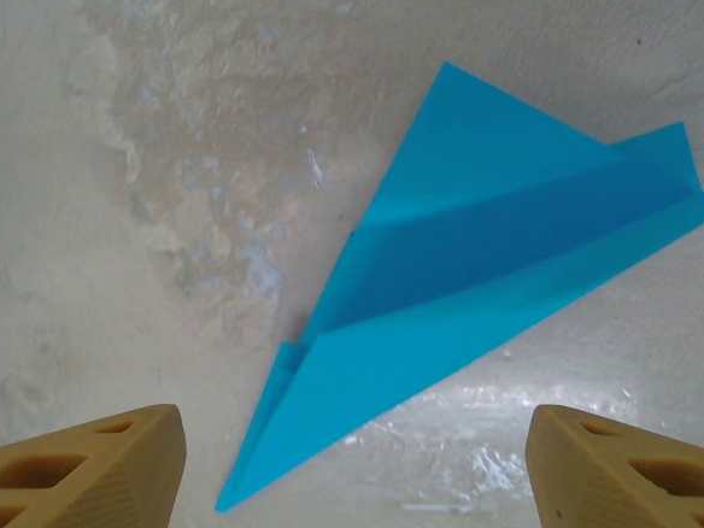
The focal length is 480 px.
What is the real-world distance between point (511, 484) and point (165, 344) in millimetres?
140

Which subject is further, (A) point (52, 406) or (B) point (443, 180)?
(A) point (52, 406)

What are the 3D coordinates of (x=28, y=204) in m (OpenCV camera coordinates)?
(-0.131, -0.024, 0.190)

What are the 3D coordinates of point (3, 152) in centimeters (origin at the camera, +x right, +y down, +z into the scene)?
(-13.8, -4.4, 18.6)

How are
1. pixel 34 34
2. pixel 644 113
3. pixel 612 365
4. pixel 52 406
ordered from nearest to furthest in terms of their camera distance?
pixel 644 113 → pixel 612 365 → pixel 34 34 → pixel 52 406

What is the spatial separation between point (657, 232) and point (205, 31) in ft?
0.475

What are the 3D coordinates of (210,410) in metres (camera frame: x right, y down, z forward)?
(-0.058, 0.059, 0.193)

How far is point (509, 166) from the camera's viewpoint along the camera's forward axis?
0.402 ft

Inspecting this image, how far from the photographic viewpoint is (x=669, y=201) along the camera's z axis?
12.0 cm

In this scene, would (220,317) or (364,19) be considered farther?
(220,317)

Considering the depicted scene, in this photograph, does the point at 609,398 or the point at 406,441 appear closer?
the point at 609,398

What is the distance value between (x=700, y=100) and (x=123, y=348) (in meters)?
0.214

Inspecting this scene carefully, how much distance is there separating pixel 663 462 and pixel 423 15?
11.9 cm

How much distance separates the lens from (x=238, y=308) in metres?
0.175

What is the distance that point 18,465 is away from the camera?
71mm

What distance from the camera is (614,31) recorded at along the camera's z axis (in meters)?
0.120

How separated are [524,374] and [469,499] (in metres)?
0.055

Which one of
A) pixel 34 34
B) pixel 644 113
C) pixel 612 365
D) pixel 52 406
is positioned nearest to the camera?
pixel 644 113

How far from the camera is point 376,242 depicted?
141 millimetres

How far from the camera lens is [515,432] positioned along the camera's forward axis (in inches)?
6.25

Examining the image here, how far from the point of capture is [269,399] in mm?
177

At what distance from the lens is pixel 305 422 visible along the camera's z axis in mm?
173

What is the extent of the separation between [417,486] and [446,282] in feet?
0.289
